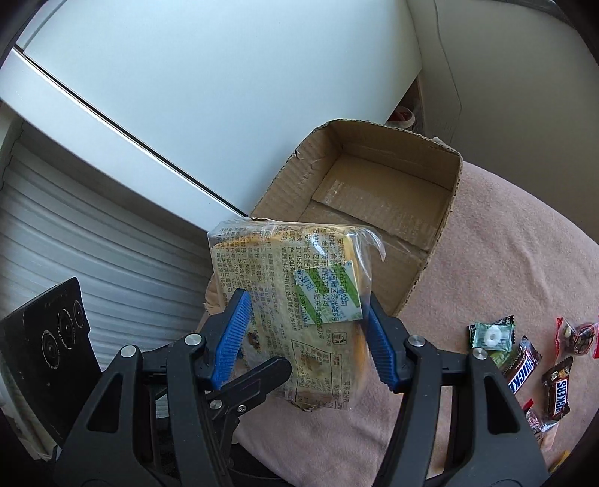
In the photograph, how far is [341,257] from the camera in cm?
9.8

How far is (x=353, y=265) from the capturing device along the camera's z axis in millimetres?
97

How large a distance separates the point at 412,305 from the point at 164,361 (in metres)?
0.202

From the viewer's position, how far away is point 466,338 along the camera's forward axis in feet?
0.506

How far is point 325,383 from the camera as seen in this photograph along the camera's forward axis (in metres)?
0.107

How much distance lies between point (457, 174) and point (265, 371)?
0.693ft

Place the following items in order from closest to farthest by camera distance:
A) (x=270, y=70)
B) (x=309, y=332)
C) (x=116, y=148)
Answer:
(x=309, y=332), (x=116, y=148), (x=270, y=70)

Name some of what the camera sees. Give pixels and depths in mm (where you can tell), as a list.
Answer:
- ribbed shutter (94, 270)
- red packet (580, 333)
- green mint (490, 335)
- bread (285, 285): 107 mm
- pink-covered table (505, 262)

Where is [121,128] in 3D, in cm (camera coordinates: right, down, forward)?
(-15.9, -9.6, 14.1)

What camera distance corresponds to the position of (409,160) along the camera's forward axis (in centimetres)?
22.0

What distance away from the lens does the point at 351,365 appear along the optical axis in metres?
0.102

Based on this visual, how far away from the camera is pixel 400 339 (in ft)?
0.243

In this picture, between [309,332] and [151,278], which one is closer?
[309,332]

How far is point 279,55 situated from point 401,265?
0.273 metres

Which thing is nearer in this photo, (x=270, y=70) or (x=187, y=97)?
(x=187, y=97)

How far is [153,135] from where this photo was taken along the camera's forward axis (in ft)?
0.553

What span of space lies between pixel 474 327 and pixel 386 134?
0.677ft

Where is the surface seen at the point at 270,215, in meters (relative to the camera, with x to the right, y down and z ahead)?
(-0.034, -0.023, 0.254)
